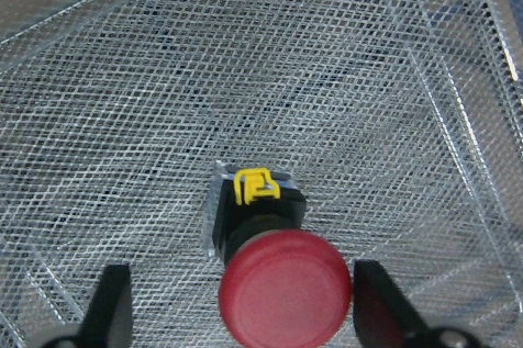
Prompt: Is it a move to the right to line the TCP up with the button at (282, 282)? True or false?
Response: true

